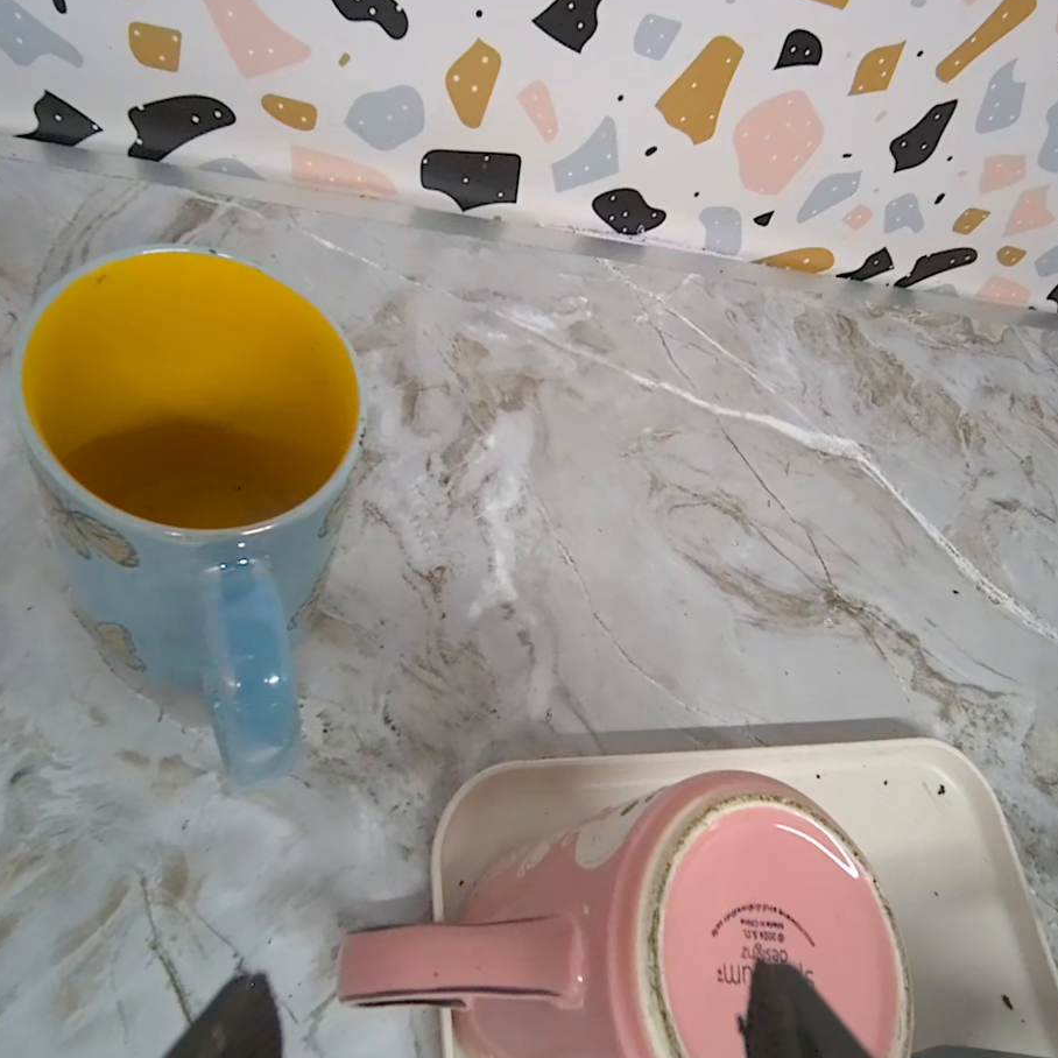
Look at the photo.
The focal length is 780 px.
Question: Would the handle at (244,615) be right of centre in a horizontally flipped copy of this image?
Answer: yes

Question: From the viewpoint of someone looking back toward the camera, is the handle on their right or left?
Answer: right

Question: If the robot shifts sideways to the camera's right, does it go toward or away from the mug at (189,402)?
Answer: away from

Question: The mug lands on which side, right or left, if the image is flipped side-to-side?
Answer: right

